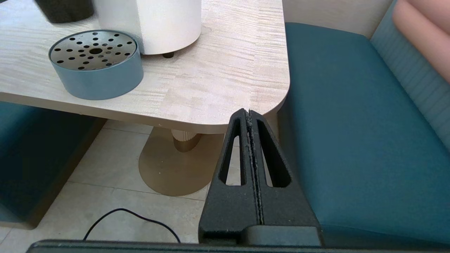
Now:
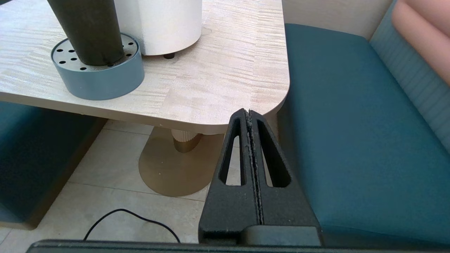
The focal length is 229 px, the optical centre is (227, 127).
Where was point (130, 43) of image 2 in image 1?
[128, 42]
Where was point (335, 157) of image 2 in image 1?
[336, 156]
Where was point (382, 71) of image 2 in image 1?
[383, 70]
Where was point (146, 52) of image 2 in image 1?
[145, 52]
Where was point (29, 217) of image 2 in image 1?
[29, 217]
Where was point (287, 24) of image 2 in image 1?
[287, 22]
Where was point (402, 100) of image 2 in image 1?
[403, 99]
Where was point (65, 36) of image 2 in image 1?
[63, 35]
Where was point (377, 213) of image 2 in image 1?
[377, 213]
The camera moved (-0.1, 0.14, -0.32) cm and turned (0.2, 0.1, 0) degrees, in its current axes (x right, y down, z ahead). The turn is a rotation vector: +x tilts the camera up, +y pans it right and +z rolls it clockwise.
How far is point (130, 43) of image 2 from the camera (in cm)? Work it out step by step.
Match in image 1: (128, 42)
Lens distortion: small
Corrected for the turn = (128, 42) rotated by (-0.2, -0.1, 0) degrees = (128, 43)
Parallax in x = 128 − 130 = -2 px, too small to triangulate
Depth ≈ 36.3 cm
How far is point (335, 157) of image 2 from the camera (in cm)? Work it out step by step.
Match in image 1: (336, 156)
Lens distortion: small
Corrected for the turn = (336, 156) rotated by (-0.2, -0.1, 0) degrees = (336, 157)
Parallax in x = 336 − 335 = 1 px, too small to triangulate
Depth ≈ 69.5 cm
